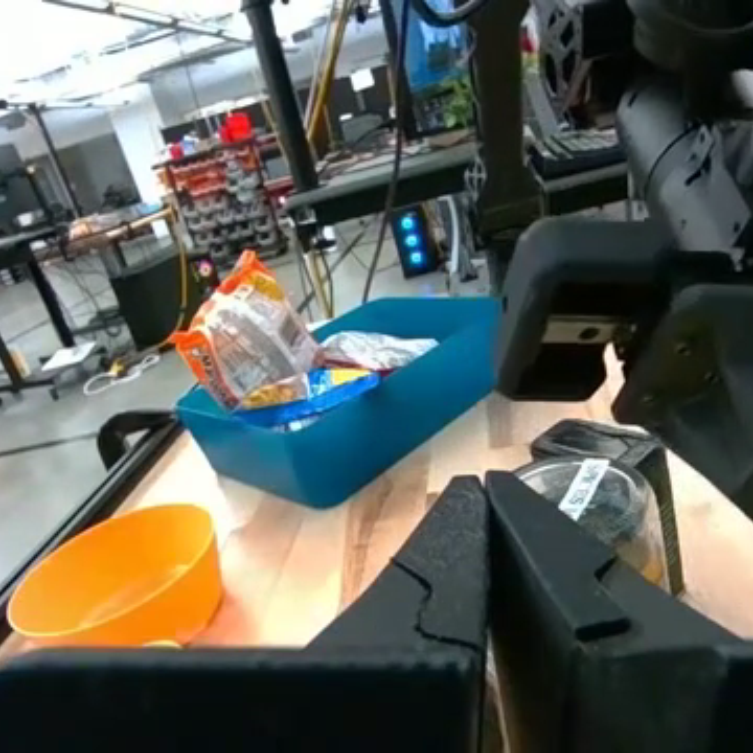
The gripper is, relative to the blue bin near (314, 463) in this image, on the right.
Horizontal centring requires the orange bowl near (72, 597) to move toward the right.
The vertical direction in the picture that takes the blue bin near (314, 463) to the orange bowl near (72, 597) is down.
